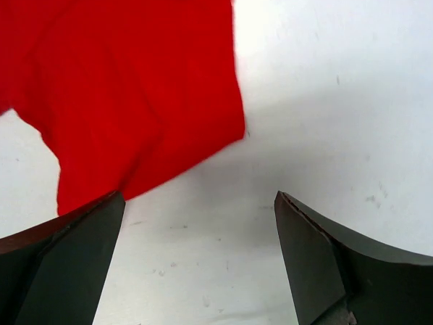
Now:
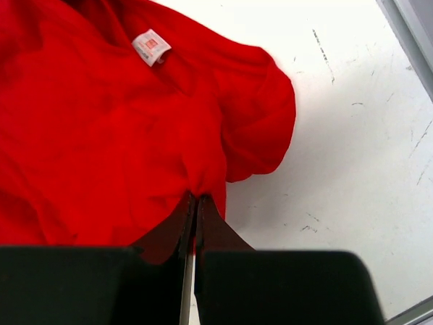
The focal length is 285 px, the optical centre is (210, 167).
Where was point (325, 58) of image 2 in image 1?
out of view
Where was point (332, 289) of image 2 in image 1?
on the gripper
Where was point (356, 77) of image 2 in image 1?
out of view
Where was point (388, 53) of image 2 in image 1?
out of view
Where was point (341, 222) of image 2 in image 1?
[406, 207]
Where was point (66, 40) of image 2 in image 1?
out of view
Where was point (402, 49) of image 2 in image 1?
out of view
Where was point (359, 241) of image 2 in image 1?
[413, 232]
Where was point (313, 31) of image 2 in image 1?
out of view
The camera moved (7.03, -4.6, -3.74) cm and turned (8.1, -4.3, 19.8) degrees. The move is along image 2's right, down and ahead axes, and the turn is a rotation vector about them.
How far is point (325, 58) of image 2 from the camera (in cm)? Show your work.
Same point in image 1: out of view, so can't triangulate
Depth ~ 23.2 cm
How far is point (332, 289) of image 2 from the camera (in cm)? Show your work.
Same point in image 1: it moves with the camera, so can't triangulate
Depth ~ 3.1 cm
